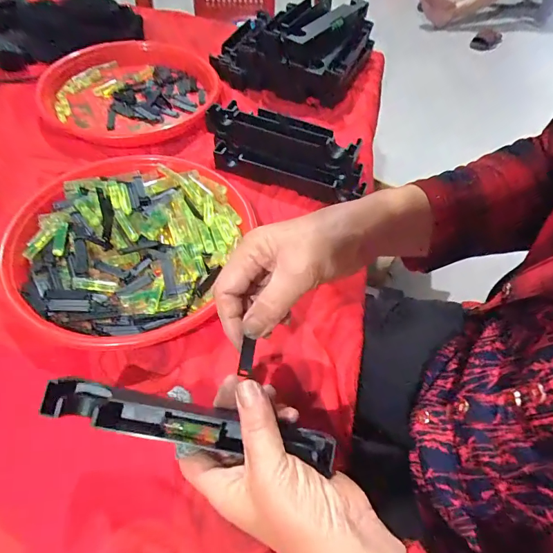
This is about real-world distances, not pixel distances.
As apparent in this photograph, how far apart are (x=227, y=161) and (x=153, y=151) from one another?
0.374 feet

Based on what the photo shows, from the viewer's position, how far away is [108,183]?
46.0 centimetres

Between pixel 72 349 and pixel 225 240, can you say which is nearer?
pixel 72 349

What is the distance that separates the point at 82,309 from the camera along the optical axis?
14.76 inches

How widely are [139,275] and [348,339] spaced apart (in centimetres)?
22.3

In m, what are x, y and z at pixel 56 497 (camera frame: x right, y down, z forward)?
(-0.169, 0.170, 0.304)

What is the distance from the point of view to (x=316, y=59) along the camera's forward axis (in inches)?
23.88

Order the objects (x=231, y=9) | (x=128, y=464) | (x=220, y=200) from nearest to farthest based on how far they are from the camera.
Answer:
(x=128, y=464), (x=220, y=200), (x=231, y=9)

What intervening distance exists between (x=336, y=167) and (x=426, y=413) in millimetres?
291

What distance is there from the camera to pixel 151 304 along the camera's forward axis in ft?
1.262

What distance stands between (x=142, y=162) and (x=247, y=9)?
104.0 centimetres

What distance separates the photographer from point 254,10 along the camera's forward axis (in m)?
1.256

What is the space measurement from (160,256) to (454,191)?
0.287 m

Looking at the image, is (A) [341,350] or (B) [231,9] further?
(B) [231,9]

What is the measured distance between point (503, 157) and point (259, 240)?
225 millimetres

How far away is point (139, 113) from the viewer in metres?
0.571

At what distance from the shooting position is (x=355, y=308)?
429mm

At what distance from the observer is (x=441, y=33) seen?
218.4cm

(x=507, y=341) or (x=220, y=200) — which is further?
(x=220, y=200)

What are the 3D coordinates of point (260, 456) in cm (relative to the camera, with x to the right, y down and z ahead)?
(-0.9, 10.8, 23.7)

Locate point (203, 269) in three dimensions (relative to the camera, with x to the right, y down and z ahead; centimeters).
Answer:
(-7.6, -0.7, 41.4)

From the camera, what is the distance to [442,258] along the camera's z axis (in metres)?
0.355

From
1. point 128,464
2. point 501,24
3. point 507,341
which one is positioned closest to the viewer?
point 507,341
